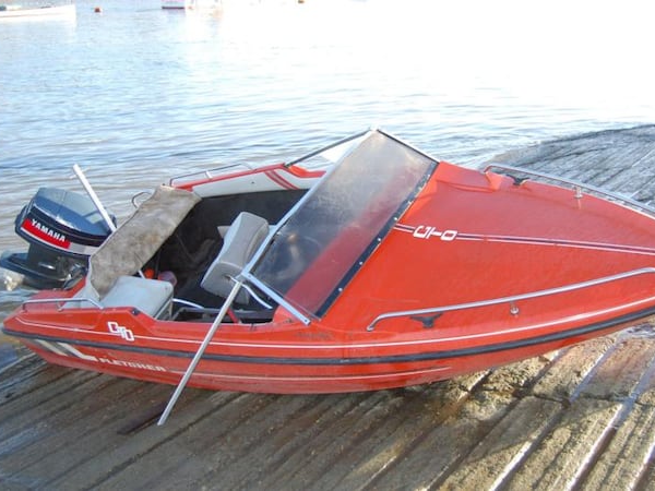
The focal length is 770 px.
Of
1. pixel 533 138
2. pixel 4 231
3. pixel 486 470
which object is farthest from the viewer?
pixel 533 138

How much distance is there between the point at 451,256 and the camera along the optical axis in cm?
412

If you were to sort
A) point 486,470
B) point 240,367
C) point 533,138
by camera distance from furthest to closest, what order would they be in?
point 533,138 > point 240,367 > point 486,470

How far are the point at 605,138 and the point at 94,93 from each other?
12989 millimetres

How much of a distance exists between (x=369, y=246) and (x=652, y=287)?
1.47 meters

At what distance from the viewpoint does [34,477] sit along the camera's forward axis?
4131 millimetres

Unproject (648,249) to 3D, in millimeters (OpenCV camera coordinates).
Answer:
(1638, 19, 3864)

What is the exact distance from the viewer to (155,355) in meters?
4.54

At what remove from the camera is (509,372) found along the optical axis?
14.2ft

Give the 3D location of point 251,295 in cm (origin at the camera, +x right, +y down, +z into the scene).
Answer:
(-45, 29, 455)

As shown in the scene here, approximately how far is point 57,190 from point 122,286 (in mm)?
1289

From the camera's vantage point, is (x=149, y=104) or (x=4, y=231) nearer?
(x=4, y=231)

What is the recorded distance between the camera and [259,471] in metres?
3.86

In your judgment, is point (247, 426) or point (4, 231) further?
point (4, 231)

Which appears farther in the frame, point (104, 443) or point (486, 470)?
point (104, 443)

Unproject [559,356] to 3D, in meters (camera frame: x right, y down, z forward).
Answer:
(1.35, 0.64, 4.42)

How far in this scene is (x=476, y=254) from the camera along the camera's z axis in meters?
4.10

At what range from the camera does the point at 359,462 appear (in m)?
3.81

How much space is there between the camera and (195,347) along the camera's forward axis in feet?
14.3

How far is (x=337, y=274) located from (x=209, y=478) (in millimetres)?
1238

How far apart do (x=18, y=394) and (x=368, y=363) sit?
103 inches

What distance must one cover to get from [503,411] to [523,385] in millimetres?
277

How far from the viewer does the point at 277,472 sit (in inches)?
151
